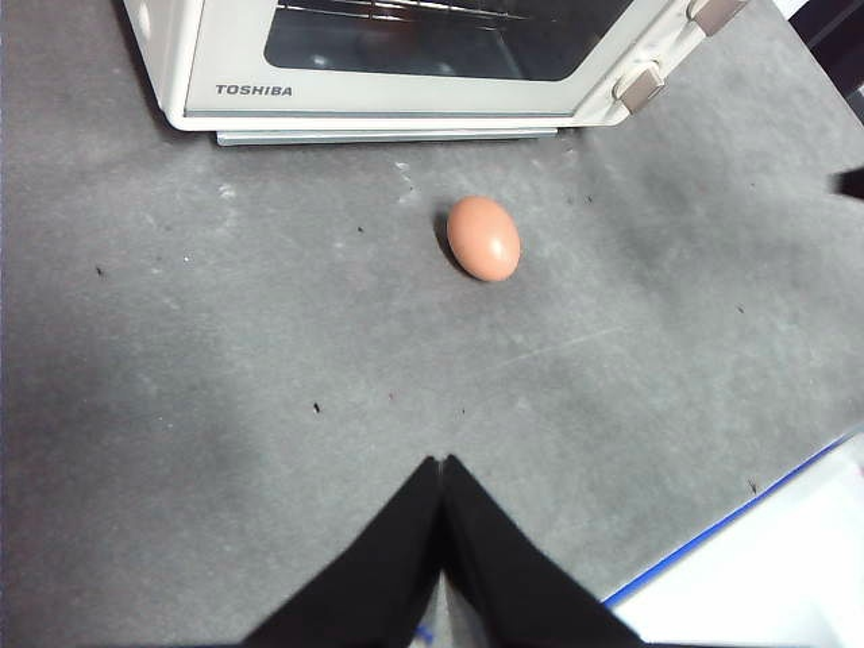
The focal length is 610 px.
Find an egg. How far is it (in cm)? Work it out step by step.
Pixel: (481, 228)
Opposite edges: (470, 197), (497, 279)
Apparent span = sqrt((497 - 470)^2 + (279 - 197)^2) = 86 px
Physical span: about 5.6 cm
Depth = focal length * physical span / apparent span = 610 * 5.6 / 86 = 39.7 cm
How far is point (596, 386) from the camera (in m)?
0.416
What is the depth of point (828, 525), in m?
0.460
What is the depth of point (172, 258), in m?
0.318
